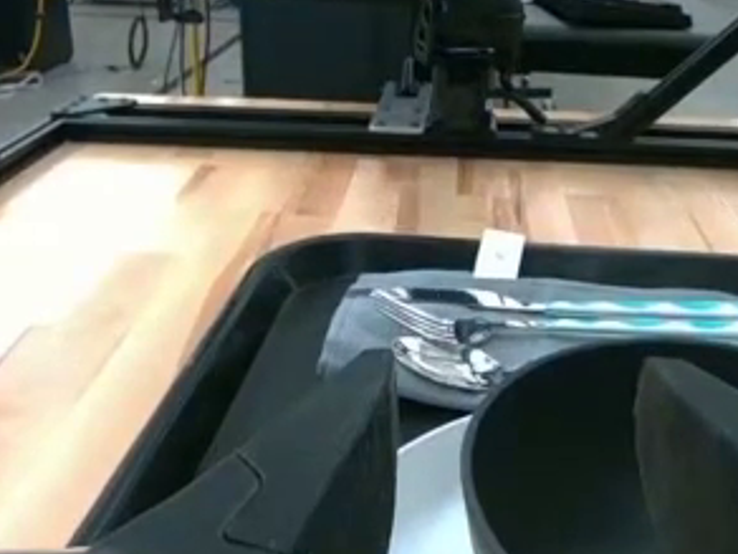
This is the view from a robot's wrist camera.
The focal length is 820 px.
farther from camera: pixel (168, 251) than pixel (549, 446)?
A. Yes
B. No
A
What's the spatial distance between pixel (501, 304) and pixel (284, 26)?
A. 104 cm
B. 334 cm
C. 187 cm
C
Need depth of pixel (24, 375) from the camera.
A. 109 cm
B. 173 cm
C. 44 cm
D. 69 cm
C
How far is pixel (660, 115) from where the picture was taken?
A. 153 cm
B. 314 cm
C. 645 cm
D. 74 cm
D
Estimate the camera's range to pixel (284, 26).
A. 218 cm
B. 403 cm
A
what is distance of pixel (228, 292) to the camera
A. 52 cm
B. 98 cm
A
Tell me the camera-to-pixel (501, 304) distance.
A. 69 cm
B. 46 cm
B
